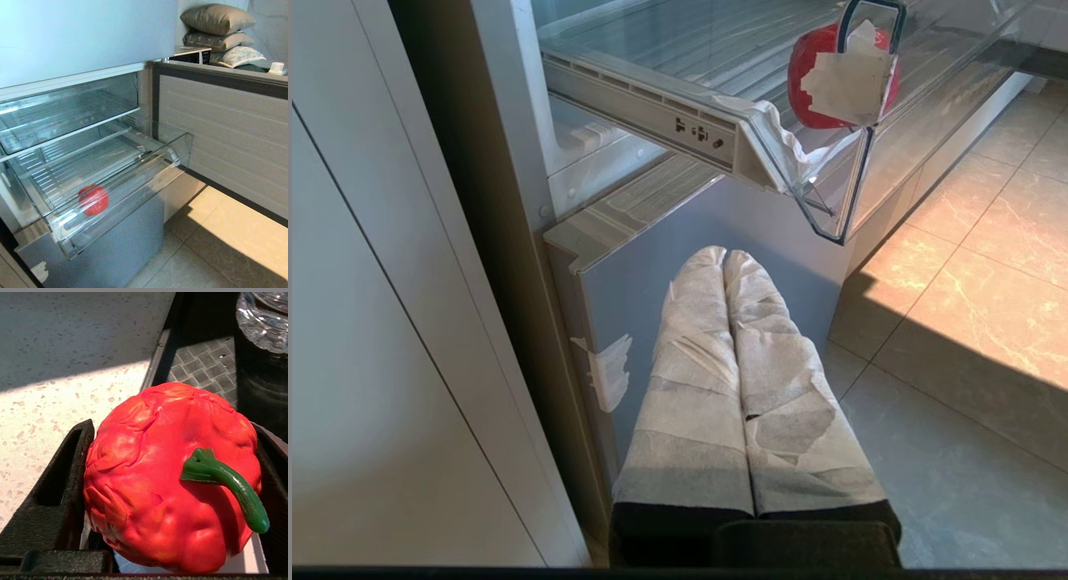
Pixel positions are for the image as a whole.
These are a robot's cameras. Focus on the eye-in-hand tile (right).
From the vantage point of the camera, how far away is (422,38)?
0.330m

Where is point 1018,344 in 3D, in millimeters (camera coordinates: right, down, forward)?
(862, 137, 1350)

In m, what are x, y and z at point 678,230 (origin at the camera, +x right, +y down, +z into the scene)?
(-0.002, -0.053, 0.468)

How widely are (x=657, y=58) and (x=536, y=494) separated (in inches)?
20.91

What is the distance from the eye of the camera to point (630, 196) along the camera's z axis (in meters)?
0.457

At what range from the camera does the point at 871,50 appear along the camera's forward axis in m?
0.244

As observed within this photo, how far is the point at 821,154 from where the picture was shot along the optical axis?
35.0 centimetres

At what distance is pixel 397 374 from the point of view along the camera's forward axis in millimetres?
405

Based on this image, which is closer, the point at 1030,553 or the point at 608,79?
the point at 608,79

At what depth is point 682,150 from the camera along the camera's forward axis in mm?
371

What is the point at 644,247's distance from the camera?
1.439ft

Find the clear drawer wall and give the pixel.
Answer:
[846, 203]

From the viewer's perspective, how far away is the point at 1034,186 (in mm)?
1841

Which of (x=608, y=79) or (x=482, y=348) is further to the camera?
(x=482, y=348)

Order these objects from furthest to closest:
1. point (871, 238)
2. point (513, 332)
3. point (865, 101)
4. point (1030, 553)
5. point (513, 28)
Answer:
point (871, 238)
point (1030, 553)
point (513, 332)
point (513, 28)
point (865, 101)

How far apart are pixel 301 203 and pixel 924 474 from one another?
117.1cm

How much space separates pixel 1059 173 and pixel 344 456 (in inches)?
89.10

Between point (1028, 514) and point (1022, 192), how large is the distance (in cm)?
119.1
